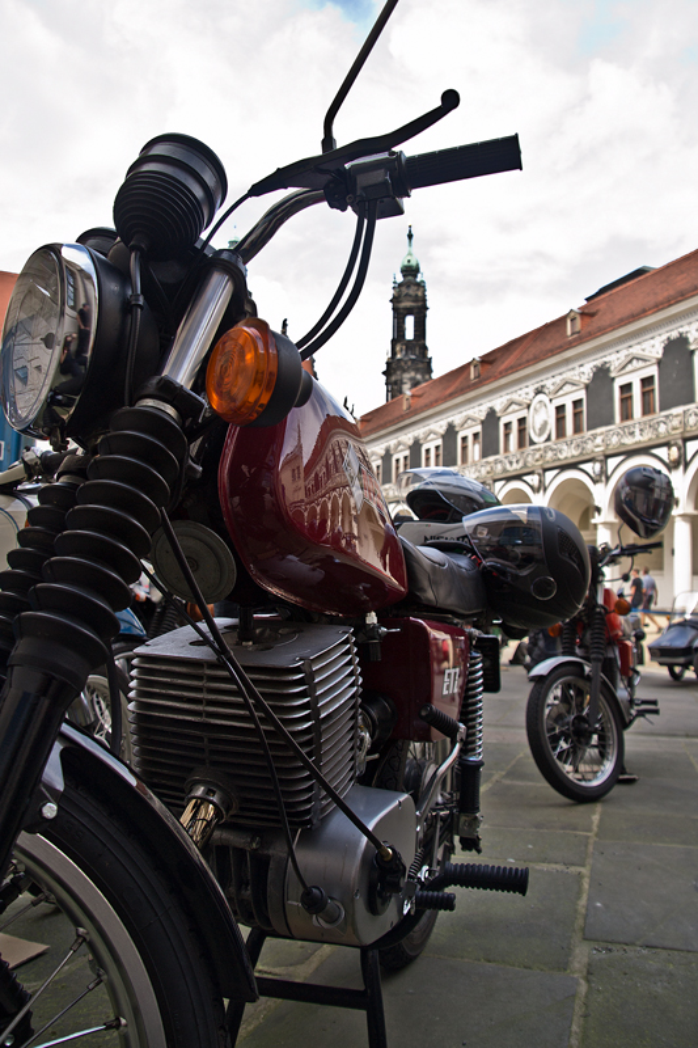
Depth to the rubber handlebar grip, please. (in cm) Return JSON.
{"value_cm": 98.5}
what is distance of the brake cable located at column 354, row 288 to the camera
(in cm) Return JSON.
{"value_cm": 99.3}
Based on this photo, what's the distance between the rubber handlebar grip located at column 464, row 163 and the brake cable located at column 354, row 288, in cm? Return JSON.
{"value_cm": 16.0}
